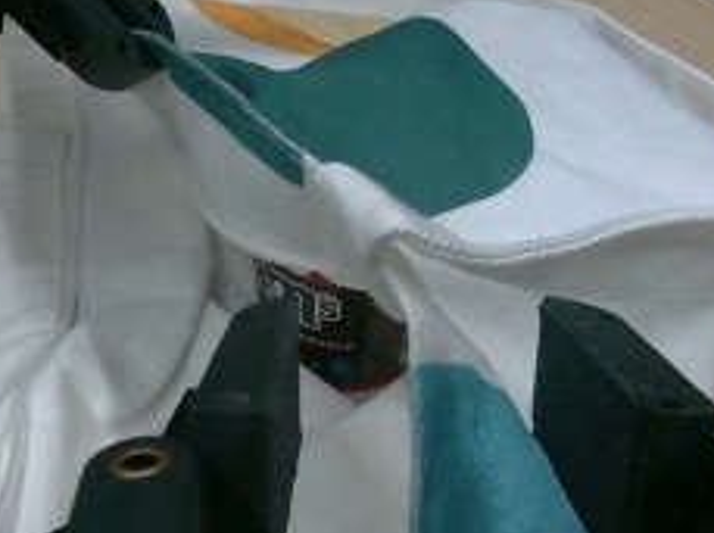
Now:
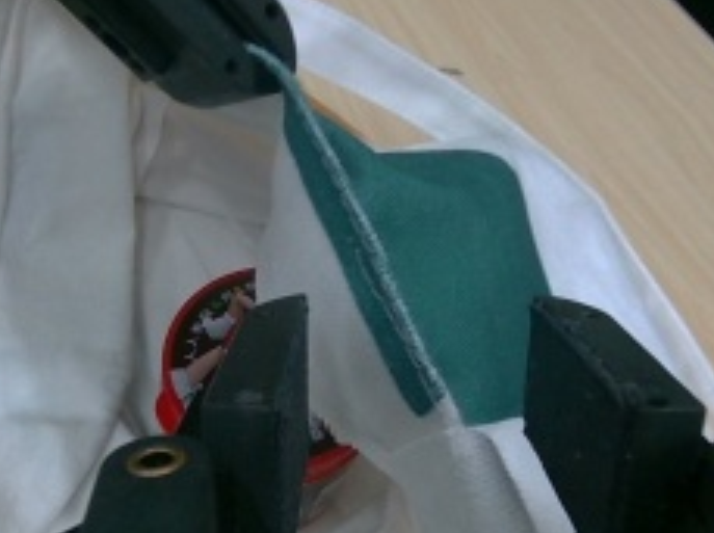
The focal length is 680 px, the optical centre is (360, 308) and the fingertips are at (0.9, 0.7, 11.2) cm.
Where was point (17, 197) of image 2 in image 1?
[93, 146]
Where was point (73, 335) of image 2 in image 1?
[156, 238]
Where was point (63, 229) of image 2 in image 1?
[133, 163]
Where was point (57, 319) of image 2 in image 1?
[141, 233]
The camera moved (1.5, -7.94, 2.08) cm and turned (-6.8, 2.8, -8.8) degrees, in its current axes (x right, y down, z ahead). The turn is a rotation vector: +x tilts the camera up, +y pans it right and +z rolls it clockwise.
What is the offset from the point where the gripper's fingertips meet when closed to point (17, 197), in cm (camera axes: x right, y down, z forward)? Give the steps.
In image 1: (93, 146)
Lens distortion: small
With the camera's turn undone = (93, 146) rotated by (6.8, -2.8, 8.8) degrees = (78, 9)
Disparity in y = 9 - 197 = -188 px
Pixels from centre = 9 - 308 = -299 px
Depth = (focal length * move down - pixels from centre * move ahead) / disparity = (680 * (-7.94) - (-299) * 2.08) / (-188) = (-5399.2 - (-621.92)) / (-188) = -4777.28 / (-188) = 25.4 cm
Right of the camera = (x - centre x) * depth / focal length = (17 - 360) * 25.4 / 680 = -12.8 cm
Down from the camera = (y - centre y) * depth / focal length = (197 - 308) * 25.4 / 680 = -4.1 cm
From the fingertips = (right, down, depth) - fingertips = (-12.8, -4.1, 25.4) - (0.9, 0.7, 11.2) = (-13.7, -4.8, 14.2) cm
Between the fingers? no
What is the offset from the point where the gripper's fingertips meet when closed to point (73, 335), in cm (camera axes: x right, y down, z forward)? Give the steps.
In image 1: (156, 238)
Lens distortion: small
With the camera's turn undone = (156, 238) rotated by (6.8, -2.8, 8.8) degrees = (134, 119)
Disparity in y = 119 - 335 = -216 px
Pixels from centre = 119 - 308 = -189 px
Depth = (focal length * move down - pixels from centre * move ahead) / disparity = (680 * (-7.94) - (-189) * 2.08) / (-216) = (-5399.2 - (-393.12)) / (-216) = -5006.08 / (-216) = 23.2 cm
Right of the camera = (x - centre x) * depth / focal length = (73 - 360) * 23.2 / 680 = -9.8 cm
Down from the camera = (y - centre y) * depth / focal length = (335 - 308) * 23.2 / 680 = 0.9 cm
From the fingertips = (right, down, depth) - fingertips = (-9.8, 0.9, 23.2) - (0.9, 0.7, 11.2) = (-10.7, 0.2, 12.0) cm
Between the fingers? no
